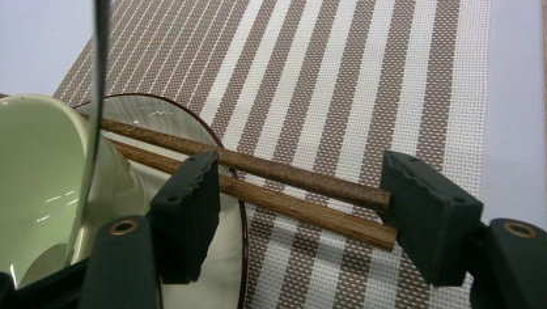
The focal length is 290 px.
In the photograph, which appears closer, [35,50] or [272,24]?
[272,24]

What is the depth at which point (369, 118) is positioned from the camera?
145 millimetres

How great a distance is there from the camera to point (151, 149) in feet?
0.52

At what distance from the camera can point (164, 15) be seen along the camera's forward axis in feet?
0.77

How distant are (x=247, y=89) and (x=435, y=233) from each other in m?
0.14

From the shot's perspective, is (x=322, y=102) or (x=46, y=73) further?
(x=46, y=73)

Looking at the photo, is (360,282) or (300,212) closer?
(300,212)

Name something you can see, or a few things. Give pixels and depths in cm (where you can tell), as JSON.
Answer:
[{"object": "saucer", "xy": [223, 214]}, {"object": "green bowl", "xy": [43, 181], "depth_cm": 14.1}, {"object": "striped placemat", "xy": [364, 96], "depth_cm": 15.1}]

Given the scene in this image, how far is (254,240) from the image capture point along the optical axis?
13.6cm

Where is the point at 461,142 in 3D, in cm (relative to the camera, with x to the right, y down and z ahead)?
(8.5, -0.6, 12.8)

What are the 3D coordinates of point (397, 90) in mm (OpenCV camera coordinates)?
(64, -33, 147)

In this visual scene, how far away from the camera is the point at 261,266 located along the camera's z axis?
130mm

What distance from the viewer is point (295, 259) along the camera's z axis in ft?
0.42

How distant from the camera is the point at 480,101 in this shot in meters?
0.13

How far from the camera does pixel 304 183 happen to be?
93 millimetres

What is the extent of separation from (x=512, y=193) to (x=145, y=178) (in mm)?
175

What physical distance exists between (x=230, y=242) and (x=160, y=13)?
21.1cm
